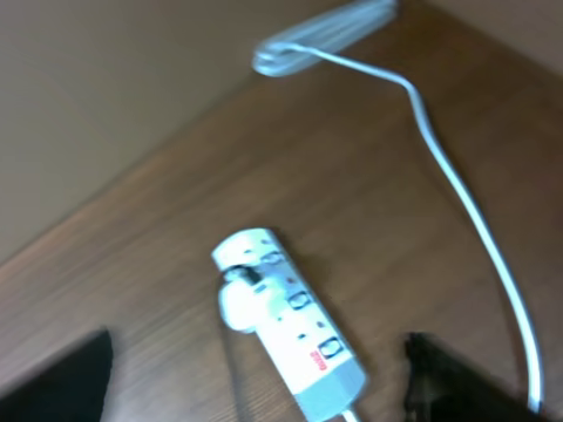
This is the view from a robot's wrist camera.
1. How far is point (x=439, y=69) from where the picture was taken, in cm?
48.6 cm.
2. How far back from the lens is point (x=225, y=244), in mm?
426 mm.
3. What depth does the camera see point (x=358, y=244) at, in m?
0.416 m.
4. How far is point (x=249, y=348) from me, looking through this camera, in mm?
397 mm.
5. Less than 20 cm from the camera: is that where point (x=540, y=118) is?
No.
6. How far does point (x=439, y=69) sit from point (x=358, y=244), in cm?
25.3 cm.
